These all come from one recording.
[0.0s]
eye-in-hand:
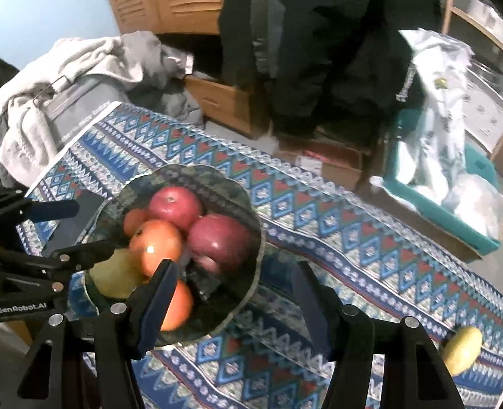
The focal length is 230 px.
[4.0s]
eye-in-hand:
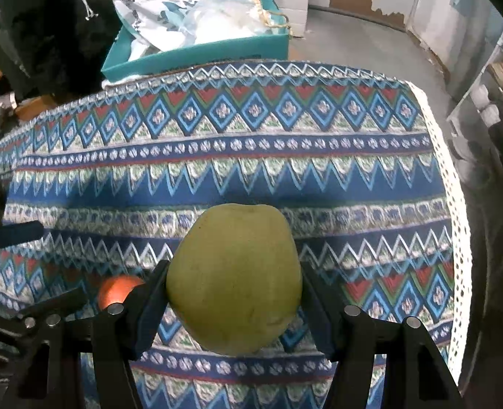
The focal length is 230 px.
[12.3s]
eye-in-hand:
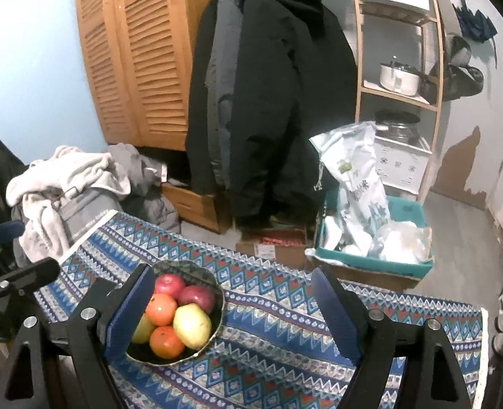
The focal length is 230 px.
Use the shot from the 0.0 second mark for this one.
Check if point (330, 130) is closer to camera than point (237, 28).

no

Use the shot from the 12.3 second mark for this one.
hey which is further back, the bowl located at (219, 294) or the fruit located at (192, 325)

bowl

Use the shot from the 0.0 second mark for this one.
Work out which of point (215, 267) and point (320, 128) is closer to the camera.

point (215, 267)

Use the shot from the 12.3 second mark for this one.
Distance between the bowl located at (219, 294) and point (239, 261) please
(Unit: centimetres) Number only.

11.0

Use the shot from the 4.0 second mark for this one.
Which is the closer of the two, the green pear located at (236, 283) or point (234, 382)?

green pear located at (236, 283)

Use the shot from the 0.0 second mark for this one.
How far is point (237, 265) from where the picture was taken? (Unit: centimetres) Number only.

23.5

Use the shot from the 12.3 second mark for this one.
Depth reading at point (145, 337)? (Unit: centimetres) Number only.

32.8

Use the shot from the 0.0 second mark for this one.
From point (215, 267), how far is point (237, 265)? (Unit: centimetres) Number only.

2.6

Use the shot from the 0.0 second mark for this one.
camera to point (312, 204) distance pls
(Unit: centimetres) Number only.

30.2

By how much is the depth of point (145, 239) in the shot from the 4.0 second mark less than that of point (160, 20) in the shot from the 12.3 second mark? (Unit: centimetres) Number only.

33.8

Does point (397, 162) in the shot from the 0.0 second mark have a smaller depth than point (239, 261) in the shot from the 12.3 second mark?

yes

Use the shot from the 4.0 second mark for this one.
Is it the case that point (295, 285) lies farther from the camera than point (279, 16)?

no

